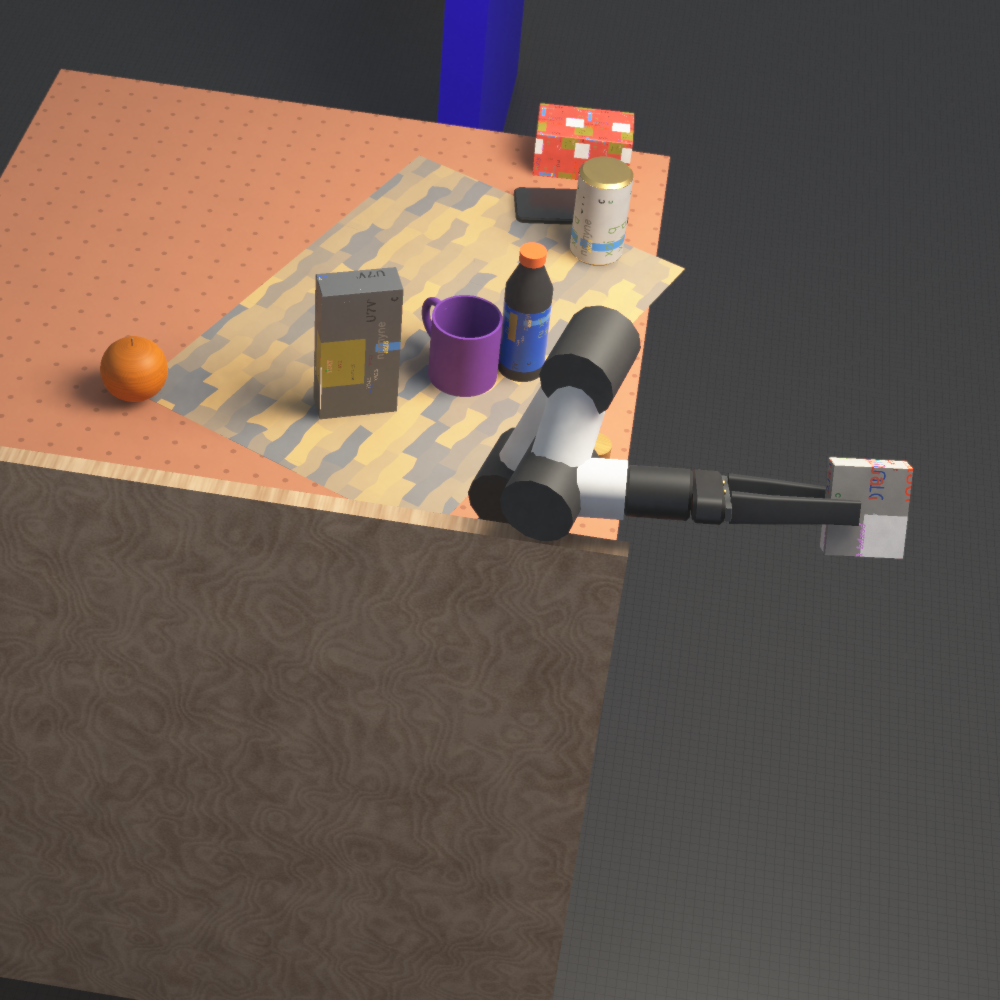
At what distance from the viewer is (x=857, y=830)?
113.00 inches

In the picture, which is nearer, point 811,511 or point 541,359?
point 811,511

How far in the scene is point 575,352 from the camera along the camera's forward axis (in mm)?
1865

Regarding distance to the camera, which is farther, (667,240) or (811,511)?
(667,240)

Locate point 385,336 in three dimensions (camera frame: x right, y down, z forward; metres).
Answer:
(-0.125, -0.178, 2.213)

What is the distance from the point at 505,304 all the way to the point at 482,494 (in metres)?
0.34

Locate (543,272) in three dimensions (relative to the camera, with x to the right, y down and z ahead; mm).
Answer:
(48, -253, 2262)

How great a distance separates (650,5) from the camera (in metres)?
4.45

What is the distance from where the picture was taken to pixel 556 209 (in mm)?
2582

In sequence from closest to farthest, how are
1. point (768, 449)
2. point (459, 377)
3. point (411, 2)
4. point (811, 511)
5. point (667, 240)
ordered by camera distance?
point (811, 511) → point (459, 377) → point (768, 449) → point (667, 240) → point (411, 2)

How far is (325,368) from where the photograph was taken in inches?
87.56

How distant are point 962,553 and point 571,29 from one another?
163.9 centimetres

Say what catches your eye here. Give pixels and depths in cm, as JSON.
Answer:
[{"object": "box", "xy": [357, 342], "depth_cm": 220.9}, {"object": "mug", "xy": [463, 344], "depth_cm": 226.8}]

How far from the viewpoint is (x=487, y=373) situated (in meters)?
2.31

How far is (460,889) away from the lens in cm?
232.9

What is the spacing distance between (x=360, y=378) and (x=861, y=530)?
2.052 ft

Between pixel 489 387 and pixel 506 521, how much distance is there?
331mm

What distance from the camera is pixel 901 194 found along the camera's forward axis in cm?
400.5
